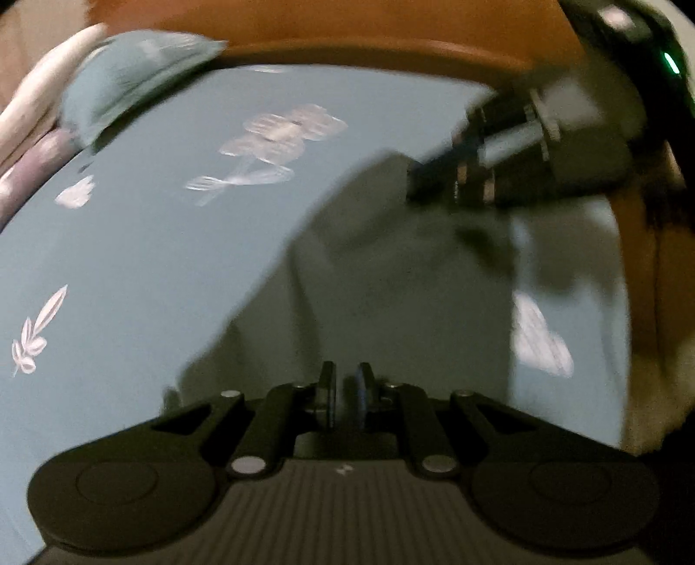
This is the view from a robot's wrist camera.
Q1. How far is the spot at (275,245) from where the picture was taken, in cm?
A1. 26.8 centimeters

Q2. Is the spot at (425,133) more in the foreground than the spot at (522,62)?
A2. yes

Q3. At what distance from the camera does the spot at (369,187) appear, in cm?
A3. 27.8 centimeters

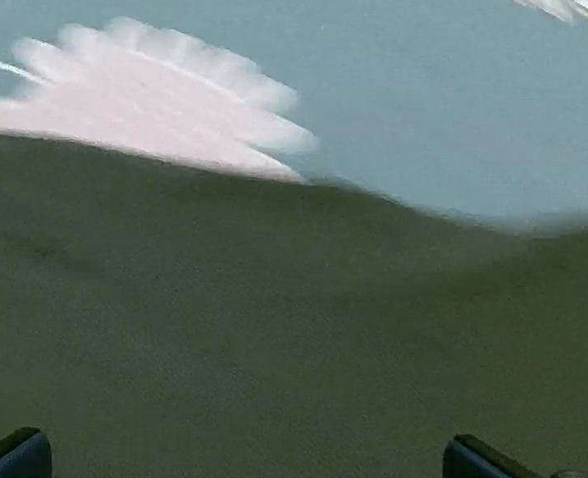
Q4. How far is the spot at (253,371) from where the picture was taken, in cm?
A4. 19.5 centimeters

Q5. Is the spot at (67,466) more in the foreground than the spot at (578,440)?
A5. yes

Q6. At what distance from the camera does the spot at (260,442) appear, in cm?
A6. 18.2 centimeters

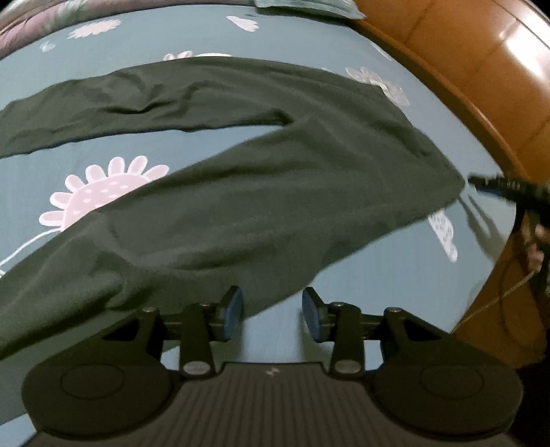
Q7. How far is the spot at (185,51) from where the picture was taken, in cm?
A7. 35.2 centimeters

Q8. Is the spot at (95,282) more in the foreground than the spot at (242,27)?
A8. yes

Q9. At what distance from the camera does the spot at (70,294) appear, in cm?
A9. 14.5 centimeters

